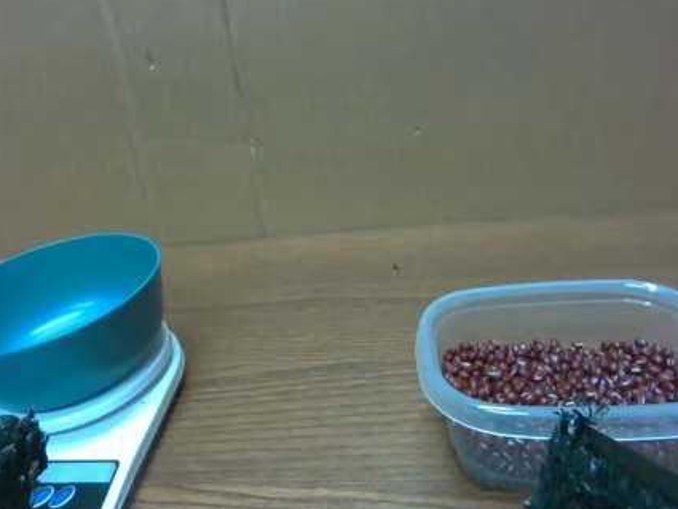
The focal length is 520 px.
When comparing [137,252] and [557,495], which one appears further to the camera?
[137,252]

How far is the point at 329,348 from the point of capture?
0.425 metres

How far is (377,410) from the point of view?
1.168 ft

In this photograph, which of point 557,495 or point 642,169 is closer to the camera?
point 557,495

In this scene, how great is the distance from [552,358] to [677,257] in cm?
24.9

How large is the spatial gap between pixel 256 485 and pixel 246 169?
390mm

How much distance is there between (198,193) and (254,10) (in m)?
0.221

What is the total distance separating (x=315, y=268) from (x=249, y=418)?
221 mm

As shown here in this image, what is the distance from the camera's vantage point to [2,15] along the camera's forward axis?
0.556 metres

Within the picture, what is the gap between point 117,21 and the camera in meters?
0.551

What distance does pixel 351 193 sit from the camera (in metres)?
0.611

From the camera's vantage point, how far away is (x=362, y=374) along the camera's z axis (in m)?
0.392

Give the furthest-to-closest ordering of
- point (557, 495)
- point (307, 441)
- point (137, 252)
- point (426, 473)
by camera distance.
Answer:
point (137, 252), point (307, 441), point (426, 473), point (557, 495)

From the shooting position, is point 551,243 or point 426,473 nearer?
point 426,473

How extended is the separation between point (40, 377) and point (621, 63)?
57.5cm

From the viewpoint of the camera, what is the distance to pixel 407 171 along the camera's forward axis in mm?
594

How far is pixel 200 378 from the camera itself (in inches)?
15.98

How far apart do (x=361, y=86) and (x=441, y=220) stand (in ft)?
0.585

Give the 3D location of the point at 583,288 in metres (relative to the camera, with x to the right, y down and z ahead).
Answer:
(0.151, 0.021, 0.335)

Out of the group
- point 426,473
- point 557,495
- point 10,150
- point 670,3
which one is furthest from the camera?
point 10,150

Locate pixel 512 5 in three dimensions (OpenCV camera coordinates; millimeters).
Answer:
(168, -242, 516)

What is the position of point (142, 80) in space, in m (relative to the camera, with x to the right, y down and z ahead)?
(-0.225, -0.199, 0.576)

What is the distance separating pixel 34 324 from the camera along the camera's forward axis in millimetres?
408
